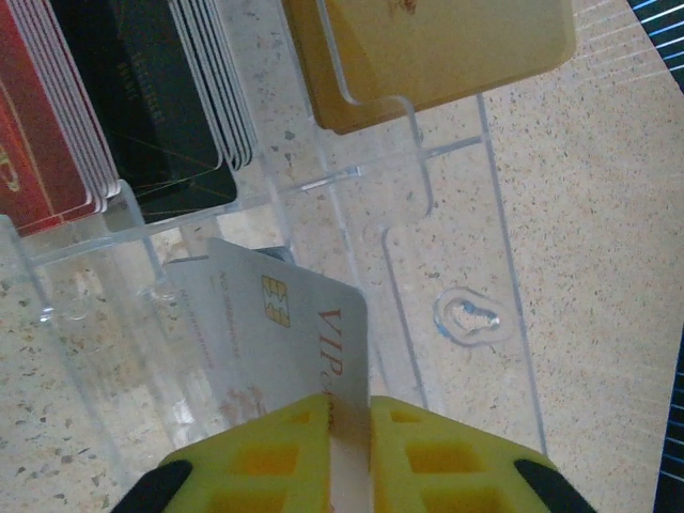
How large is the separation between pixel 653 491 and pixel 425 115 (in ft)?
1.539

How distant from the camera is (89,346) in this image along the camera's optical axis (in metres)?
0.138

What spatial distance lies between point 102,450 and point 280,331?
0.091m

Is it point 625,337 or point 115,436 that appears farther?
point 625,337

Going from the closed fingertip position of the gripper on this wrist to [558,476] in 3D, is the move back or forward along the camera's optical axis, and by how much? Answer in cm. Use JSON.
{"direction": "back", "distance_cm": 3.4}

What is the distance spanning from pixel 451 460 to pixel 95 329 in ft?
0.403

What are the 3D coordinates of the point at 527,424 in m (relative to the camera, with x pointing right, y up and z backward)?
(0.128, -0.114, -0.290)

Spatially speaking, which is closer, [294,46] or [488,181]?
[294,46]

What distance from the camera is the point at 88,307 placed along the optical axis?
0.138m

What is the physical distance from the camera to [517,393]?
0.923 ft

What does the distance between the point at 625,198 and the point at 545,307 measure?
153 mm

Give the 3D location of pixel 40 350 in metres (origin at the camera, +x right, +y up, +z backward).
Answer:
(-0.096, -0.028, -0.131)

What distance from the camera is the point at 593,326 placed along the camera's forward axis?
340 mm

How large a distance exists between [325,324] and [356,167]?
12.4cm

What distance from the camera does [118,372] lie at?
143 millimetres

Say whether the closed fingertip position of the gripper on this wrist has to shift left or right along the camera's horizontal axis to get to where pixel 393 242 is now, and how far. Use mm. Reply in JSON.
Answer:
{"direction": "right", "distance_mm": 24}

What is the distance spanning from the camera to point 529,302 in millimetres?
285

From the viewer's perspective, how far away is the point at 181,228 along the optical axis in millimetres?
152

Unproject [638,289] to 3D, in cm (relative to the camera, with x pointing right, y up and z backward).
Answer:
(27.7, -2.7, -38.8)

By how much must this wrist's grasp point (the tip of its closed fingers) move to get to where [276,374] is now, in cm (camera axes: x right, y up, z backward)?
(-1.9, 0.5, -1.7)

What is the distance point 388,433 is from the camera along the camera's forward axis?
7.2cm

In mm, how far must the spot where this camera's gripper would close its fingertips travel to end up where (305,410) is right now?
16

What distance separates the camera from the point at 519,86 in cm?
26.8

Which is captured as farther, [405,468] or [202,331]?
[202,331]

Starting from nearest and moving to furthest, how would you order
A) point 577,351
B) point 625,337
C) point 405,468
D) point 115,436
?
point 405,468 < point 115,436 < point 577,351 < point 625,337

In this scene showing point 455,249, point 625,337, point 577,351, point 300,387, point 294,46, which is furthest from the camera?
point 625,337

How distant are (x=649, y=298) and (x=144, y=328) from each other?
44.9cm
